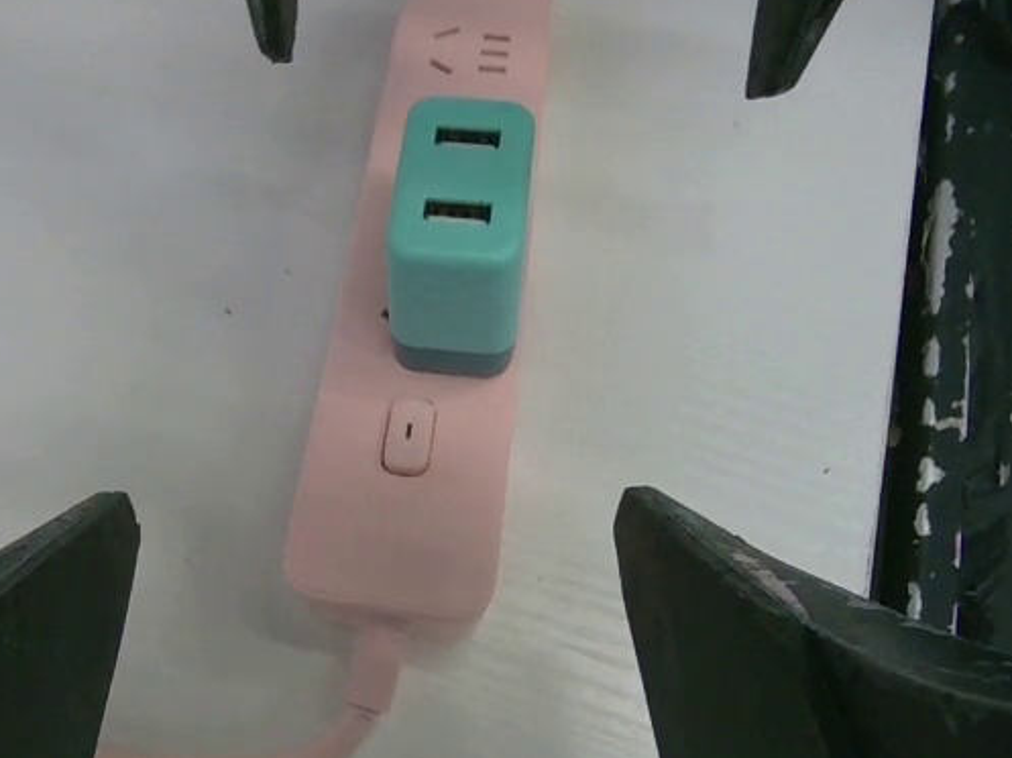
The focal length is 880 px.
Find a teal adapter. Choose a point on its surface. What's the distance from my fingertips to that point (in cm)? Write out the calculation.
Where the fingertips would meet: at (377, 508), depth ≈ 14.9 cm
Teal adapter: at (461, 182), depth ≈ 16.5 cm
Forward = object depth - fingertip depth = 16.5 - 14.9 = 1.6 cm
Right of the fingertips ≈ 1.5 cm
Down from the fingertips ≈ -5.9 cm
Total distance = √(forward² + right² + down²) = √(1.6² + 1.5² + (-5.9)²) = 6.3 cm
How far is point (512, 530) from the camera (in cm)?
21.0
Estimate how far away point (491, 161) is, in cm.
16.7
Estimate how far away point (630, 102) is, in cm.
27.2
